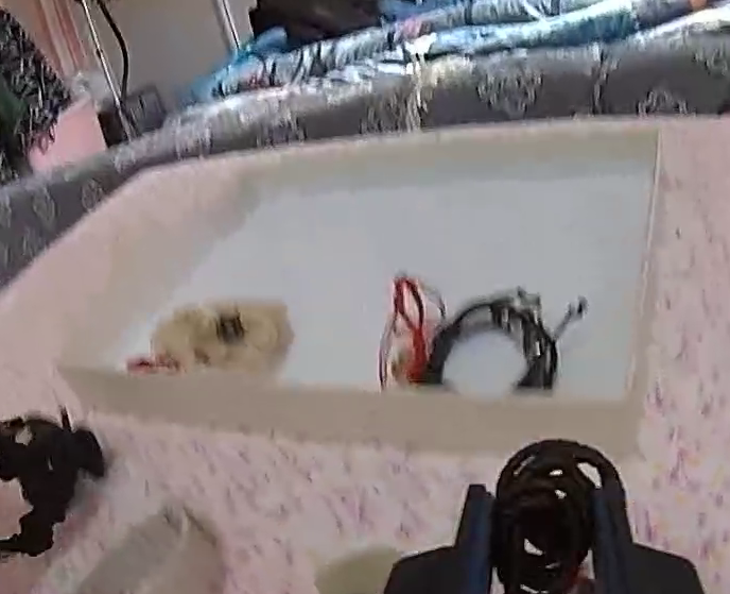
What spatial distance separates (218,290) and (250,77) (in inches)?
67.31

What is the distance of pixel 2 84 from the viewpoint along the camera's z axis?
8.312 ft

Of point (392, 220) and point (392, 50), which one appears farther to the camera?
point (392, 50)

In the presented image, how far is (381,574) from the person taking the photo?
0.742ft

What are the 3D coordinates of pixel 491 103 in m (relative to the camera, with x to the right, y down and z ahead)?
(0.154, -0.250, 0.805)

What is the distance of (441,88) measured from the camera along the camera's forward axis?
836 mm

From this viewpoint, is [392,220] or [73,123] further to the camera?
[73,123]

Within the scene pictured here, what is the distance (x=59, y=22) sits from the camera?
328.8 centimetres

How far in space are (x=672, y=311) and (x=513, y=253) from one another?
10.8cm

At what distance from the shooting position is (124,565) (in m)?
0.235

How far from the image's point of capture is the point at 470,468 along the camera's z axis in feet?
0.848

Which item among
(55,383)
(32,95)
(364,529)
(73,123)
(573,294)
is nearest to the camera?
(364,529)

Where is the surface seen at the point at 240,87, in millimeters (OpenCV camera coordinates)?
(-428, -664, 2022)

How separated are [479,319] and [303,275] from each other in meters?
0.145

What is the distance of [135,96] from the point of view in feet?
10.974

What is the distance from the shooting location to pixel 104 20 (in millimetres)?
3114

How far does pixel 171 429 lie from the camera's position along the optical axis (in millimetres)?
347

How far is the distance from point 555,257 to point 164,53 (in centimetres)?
354.1

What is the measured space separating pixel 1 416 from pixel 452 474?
35.5cm

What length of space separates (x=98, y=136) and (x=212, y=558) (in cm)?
339.0

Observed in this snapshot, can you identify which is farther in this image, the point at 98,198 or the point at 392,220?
the point at 98,198

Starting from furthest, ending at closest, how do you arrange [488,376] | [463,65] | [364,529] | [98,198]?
[98,198] > [463,65] > [488,376] > [364,529]

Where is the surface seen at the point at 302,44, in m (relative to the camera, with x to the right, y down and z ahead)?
(-0.270, -0.933, 2.323)
